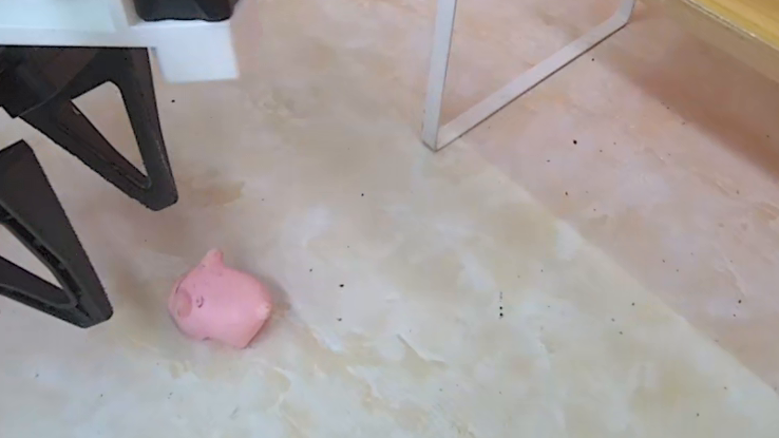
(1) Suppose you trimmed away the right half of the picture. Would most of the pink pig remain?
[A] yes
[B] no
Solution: A
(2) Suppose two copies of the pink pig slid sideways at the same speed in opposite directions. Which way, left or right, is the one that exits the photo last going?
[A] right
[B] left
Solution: A
